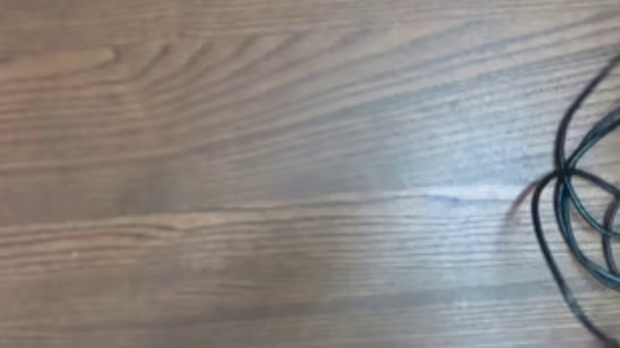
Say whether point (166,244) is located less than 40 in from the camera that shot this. Yes.
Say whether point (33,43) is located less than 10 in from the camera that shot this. No.
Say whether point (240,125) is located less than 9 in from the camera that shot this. No.
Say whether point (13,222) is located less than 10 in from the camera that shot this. No.
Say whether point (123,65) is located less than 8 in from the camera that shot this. No.
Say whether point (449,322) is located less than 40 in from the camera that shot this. Yes.
